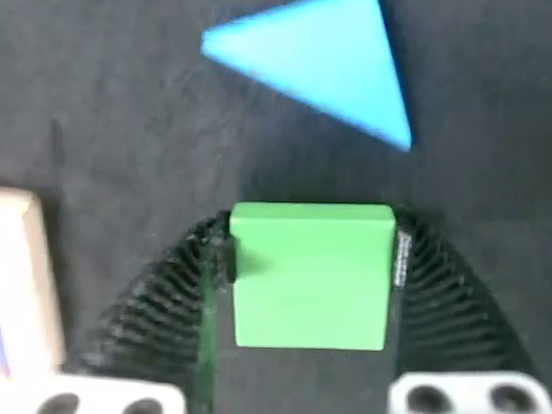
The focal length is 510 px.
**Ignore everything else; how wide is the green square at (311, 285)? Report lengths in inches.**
Probably around 1.5in.

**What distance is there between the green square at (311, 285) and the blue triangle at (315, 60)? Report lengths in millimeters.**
Looks like 54mm.

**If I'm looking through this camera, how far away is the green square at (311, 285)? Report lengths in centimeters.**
12.3cm.

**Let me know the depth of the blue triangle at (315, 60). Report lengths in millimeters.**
It's 102mm away.

